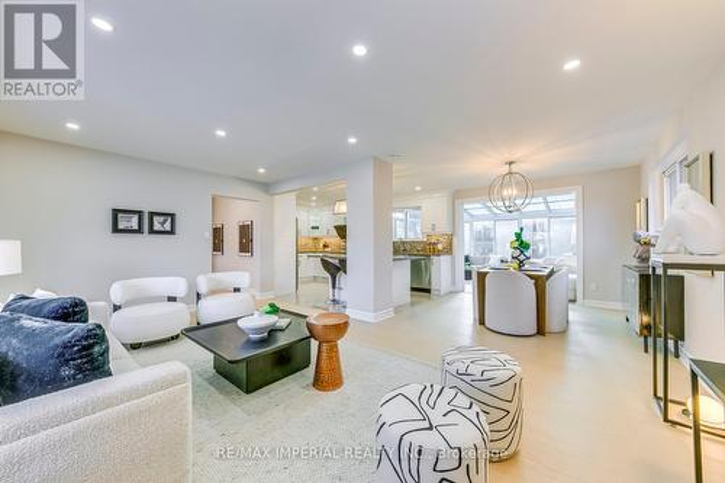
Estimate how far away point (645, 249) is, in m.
3.313
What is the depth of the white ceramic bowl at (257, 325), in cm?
227.5
